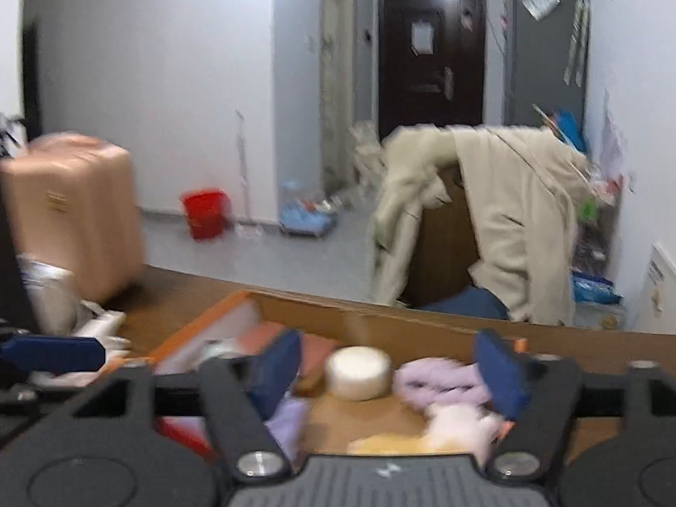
To bring the white round sponge into the middle of the view after focusing on the beige coat, should I tell the operator to pan right or left? -> left
If something moved straight from the lens to each object at the same pace, which trip, to the beige coat or the white round sponge, would be quicker? -> the white round sponge
If a cursor moved straight across the picture from right to left, would it pass the beige coat before the white round sponge? -> yes
